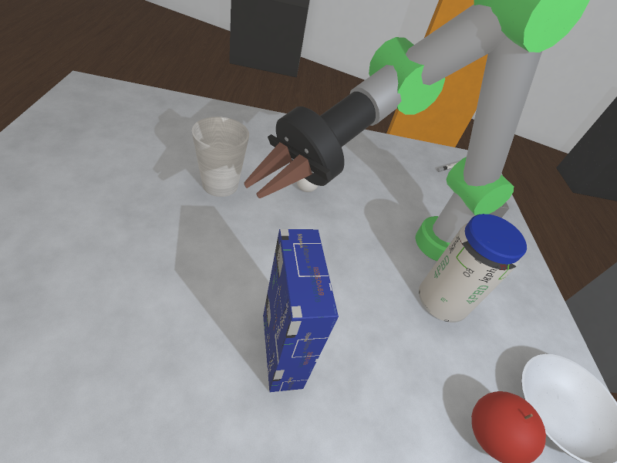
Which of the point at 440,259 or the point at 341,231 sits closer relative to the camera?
the point at 440,259

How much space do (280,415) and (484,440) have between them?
221 mm

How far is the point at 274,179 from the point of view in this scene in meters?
0.366

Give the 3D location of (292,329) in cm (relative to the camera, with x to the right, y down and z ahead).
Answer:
(-1.3, 8.2, 30.6)

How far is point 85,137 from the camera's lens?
2.131 ft

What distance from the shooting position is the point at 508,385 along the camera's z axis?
0.477 m

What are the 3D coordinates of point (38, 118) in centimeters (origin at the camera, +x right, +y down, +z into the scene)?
(-48.9, -20.5, 66.1)

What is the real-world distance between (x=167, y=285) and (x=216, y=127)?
0.265 metres

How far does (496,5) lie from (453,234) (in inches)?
13.10

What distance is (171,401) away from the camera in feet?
1.282

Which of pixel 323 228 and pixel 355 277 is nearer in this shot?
pixel 355 277

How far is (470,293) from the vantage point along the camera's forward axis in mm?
467

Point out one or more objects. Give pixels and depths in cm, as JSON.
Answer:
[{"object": "box", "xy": [297, 309], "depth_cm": 29.9}, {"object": "jar", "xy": [471, 267], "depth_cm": 44.2}, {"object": "cup", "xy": [220, 160], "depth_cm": 54.5}, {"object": "bowl", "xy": [572, 407], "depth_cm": 46.8}]

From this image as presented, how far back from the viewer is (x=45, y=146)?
24.25 inches

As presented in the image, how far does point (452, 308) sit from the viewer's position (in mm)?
496

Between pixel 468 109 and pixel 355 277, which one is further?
pixel 468 109

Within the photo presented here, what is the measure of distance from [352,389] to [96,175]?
51.0 centimetres

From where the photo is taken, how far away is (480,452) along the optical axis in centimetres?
41.5
